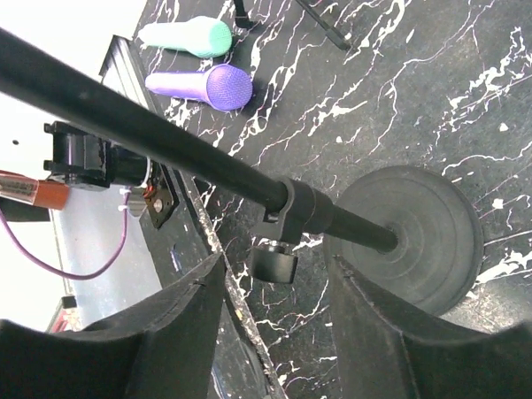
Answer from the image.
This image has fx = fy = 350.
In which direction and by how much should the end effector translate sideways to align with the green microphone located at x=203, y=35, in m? 0.086 left
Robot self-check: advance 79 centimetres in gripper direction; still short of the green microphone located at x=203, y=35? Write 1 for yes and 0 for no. 0
